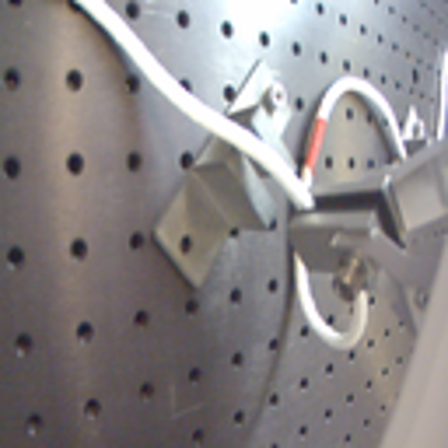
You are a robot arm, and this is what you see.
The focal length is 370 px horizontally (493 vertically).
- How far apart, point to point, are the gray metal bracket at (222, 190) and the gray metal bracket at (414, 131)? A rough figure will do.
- about 0.22 m
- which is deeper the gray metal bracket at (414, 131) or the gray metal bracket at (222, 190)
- the gray metal bracket at (414, 131)
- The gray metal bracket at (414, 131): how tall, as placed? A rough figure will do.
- about 0.02 m
